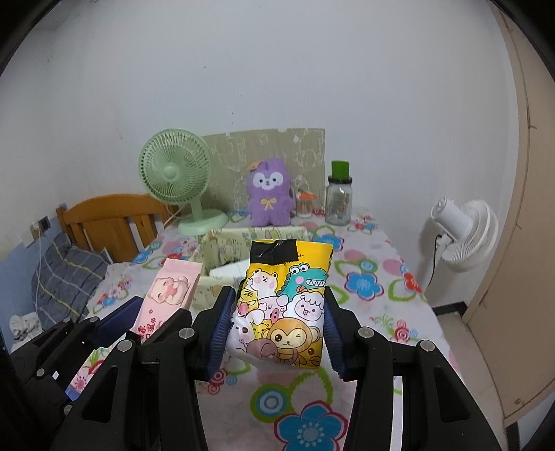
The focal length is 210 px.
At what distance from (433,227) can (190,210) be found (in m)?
1.018

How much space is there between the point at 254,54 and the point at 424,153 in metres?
0.684

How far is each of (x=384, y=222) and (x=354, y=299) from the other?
1.675 feet

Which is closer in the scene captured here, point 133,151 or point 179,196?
point 179,196

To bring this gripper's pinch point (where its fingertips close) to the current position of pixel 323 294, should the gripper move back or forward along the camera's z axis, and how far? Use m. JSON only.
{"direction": "back", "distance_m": 0.027}

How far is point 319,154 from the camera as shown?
0.658 metres

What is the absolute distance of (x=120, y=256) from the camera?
2.927 feet

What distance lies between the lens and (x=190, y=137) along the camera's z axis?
18.10 inches

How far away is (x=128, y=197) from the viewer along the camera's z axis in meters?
0.731

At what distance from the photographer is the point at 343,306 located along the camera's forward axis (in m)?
0.347

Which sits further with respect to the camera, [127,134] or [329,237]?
[127,134]

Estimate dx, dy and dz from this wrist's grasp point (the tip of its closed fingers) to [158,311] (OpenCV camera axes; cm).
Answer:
(-8.6, 1.7, 0.2)

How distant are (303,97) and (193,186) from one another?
1.429ft

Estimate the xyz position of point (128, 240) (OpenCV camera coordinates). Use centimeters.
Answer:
(-69.8, 1.2, 84.2)

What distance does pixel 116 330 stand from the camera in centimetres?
10.8

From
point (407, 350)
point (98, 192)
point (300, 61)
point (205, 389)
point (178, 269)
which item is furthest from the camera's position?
point (98, 192)

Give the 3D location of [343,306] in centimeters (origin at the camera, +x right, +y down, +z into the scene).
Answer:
(11.8, 12.0, 34.6)

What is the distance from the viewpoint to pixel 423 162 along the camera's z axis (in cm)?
61.9

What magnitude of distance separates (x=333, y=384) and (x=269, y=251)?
222 mm

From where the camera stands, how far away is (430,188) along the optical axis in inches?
26.07

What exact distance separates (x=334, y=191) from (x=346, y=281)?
0.282m

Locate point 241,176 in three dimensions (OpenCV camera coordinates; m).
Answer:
(-0.118, -0.210, 0.713)

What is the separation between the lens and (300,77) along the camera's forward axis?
53.3cm

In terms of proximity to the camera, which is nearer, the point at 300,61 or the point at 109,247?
the point at 300,61

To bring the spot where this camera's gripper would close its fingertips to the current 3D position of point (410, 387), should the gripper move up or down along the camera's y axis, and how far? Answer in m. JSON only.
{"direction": "down", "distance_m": 0.019}

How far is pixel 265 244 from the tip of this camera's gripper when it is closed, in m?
0.033

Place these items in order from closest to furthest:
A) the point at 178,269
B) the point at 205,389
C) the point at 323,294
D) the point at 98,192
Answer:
the point at 323,294 → the point at 178,269 → the point at 205,389 → the point at 98,192
